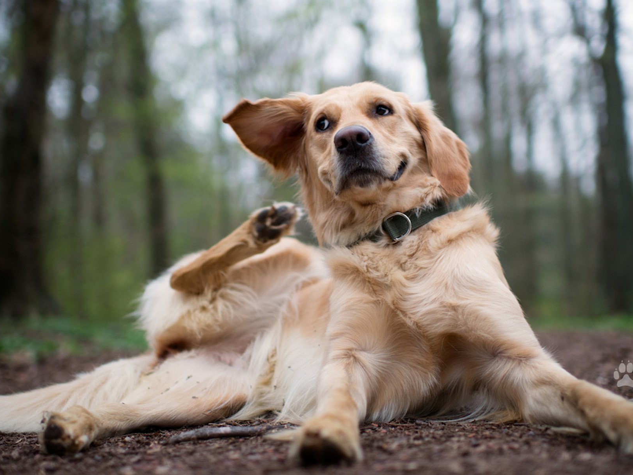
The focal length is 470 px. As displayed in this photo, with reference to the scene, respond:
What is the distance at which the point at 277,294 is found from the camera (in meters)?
3.34

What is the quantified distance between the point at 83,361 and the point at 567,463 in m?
4.90

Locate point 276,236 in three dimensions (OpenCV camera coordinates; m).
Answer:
(-0.27, -0.01, 3.20)

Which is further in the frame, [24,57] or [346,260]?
[24,57]

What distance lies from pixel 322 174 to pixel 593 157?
1238cm

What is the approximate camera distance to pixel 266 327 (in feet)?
10.5

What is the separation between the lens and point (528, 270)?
14692 mm

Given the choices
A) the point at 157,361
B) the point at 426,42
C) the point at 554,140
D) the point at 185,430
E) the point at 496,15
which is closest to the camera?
the point at 185,430

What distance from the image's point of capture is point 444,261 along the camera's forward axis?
228 centimetres

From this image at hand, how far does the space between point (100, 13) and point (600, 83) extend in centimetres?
1130

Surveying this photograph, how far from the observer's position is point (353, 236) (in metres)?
2.70

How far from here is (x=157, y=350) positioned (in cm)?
313

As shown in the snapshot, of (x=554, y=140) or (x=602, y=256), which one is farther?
(x=554, y=140)

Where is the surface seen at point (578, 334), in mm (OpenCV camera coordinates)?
(3547, 1314, 6350)

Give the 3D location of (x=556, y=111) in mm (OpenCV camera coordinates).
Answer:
(6865, -3601, 13446)

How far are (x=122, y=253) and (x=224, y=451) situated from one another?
38.1 ft

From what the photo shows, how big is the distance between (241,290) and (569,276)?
17015 millimetres

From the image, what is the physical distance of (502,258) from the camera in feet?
48.1

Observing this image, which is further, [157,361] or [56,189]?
[56,189]

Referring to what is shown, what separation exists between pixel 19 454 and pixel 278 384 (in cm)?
131

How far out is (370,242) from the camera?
8.32 feet

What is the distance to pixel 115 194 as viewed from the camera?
46.0 feet

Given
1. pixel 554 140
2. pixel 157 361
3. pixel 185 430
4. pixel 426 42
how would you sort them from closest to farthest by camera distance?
pixel 185 430, pixel 157 361, pixel 426 42, pixel 554 140
